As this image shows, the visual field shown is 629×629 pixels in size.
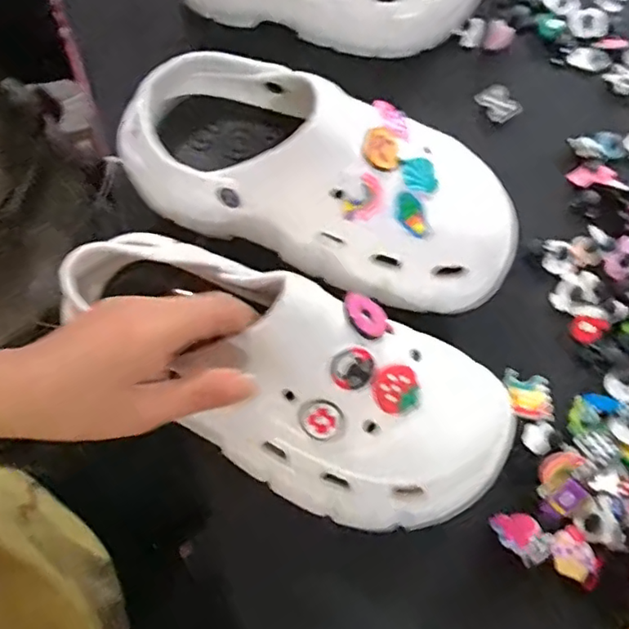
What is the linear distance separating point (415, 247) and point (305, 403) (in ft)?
0.39

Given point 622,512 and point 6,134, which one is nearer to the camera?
point 622,512

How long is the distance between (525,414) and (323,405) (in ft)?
0.52

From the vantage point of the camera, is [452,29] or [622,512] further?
[452,29]

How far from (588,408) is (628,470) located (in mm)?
44

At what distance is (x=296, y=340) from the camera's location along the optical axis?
0.973 ft

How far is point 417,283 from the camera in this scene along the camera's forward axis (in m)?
0.37

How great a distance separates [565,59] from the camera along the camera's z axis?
480mm

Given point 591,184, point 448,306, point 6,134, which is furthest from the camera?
point 6,134

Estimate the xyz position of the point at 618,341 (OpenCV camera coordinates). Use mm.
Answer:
(208, 18, 402)

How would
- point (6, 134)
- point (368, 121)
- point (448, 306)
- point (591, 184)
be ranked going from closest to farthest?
1. point (368, 121)
2. point (448, 306)
3. point (591, 184)
4. point (6, 134)

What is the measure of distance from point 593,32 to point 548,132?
107 mm

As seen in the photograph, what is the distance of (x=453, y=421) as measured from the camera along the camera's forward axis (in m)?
0.30

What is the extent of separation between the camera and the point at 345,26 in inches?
18.03

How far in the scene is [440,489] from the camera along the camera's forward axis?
318 mm

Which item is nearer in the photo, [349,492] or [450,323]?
[349,492]

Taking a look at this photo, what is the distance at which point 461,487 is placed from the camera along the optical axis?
319 mm

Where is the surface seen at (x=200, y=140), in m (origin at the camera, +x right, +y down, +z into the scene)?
(-0.076, -0.116, 0.393)

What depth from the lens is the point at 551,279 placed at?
420 mm

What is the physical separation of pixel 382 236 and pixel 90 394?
188 mm

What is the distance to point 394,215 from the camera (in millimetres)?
344

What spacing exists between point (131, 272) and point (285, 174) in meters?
0.11

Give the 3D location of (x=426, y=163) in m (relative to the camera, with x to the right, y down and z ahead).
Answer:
(0.068, -0.091, 0.355)
